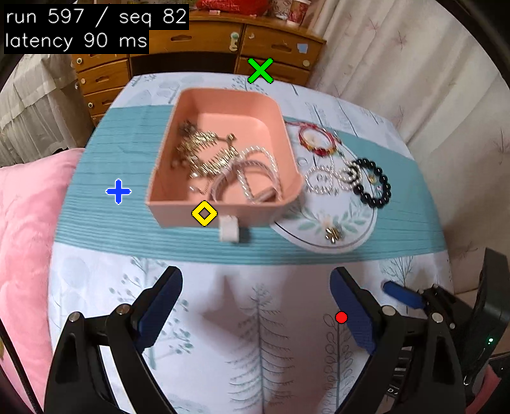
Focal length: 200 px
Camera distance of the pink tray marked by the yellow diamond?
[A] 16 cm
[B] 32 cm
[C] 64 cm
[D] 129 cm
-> [A]
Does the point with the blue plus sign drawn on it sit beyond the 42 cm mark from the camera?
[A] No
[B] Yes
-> [A]
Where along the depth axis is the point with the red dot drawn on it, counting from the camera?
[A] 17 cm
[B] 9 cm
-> [A]
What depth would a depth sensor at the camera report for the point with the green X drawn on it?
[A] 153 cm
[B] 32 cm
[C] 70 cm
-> [C]
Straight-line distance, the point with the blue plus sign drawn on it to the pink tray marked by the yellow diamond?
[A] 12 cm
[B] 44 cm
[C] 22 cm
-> [A]
